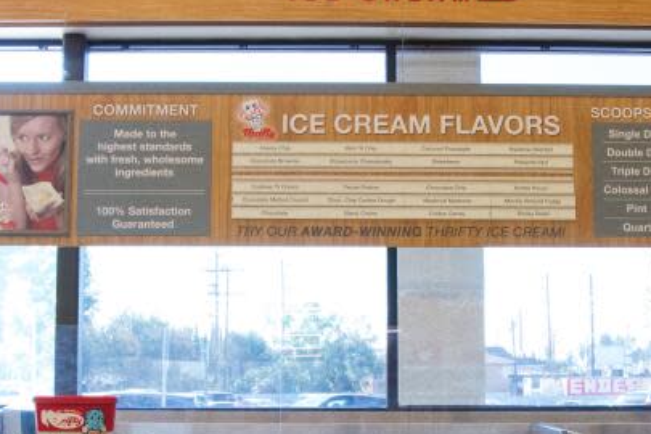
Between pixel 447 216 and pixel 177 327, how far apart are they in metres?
1.05

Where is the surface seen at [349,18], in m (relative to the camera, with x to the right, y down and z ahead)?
(0.10, -0.82, 4.20)

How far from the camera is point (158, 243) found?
2981 mm

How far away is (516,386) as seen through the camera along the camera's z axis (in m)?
4.10

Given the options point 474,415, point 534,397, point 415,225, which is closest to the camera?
point 415,225

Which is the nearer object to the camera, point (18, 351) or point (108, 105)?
point (108, 105)

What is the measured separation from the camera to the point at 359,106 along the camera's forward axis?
3.00m

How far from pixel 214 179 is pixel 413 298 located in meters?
1.71

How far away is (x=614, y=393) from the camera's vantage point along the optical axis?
4.11 metres

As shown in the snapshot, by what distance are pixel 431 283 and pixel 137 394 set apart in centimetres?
146

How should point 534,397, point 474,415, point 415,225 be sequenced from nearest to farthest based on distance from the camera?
point 415,225, point 474,415, point 534,397

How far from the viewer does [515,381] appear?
162 inches

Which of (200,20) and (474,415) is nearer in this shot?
(474,415)

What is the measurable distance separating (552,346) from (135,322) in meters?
1.79

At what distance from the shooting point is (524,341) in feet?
13.7

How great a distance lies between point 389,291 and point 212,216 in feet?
5.21

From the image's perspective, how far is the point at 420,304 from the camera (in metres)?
4.48

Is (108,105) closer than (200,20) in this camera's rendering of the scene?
Yes

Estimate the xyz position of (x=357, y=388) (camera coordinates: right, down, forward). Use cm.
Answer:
(13, 70, 402)

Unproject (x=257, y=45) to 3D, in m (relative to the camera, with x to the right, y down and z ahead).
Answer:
(-0.30, -0.78, 4.61)

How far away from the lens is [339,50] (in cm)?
460

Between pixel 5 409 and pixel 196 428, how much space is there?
0.58 m

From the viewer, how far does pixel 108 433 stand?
233cm
